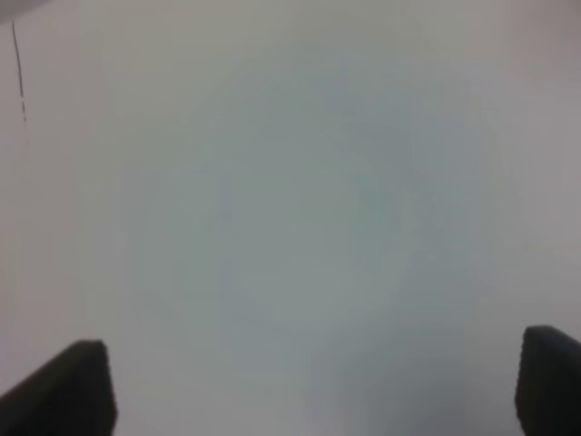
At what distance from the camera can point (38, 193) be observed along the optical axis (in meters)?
0.47

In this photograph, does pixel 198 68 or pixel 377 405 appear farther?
pixel 198 68

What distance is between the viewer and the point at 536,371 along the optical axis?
0.11m

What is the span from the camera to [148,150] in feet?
1.52

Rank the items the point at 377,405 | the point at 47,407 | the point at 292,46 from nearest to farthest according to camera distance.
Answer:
1. the point at 47,407
2. the point at 377,405
3. the point at 292,46

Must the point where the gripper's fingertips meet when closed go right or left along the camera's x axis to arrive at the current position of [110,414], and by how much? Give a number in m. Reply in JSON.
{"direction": "left", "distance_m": 0.042}

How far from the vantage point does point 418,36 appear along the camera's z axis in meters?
0.45

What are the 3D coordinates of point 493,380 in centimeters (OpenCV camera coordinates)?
(11.9, 9.6, 33.1)

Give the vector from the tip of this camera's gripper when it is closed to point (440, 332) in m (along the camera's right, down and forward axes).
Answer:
(0.090, 0.041, 0.226)

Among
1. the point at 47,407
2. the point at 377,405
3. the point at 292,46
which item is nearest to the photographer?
the point at 47,407

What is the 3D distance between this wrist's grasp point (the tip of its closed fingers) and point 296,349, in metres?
0.25

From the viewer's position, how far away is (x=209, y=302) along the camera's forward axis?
0.39 metres

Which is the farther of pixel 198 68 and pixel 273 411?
pixel 198 68

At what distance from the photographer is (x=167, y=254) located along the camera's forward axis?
1.366 ft

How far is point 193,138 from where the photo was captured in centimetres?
45.7

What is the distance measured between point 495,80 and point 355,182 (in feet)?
0.43

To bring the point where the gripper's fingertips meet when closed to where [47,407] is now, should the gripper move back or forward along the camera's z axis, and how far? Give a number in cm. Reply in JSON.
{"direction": "back", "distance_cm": 2.8}

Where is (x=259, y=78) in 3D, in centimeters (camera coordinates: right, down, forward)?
(-2.8, -11.8, 46.6)

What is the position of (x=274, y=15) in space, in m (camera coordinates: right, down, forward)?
(-0.016, -0.179, 0.492)

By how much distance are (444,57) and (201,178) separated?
0.692 ft

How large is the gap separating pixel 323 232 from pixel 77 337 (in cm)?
19.3

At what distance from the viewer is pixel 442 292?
14.00 inches

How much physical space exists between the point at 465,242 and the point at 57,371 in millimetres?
308

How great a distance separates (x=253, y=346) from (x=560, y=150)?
24.9 cm

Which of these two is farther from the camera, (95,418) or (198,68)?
(198,68)

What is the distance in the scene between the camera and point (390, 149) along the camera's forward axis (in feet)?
1.34

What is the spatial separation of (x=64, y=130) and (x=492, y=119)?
359 mm
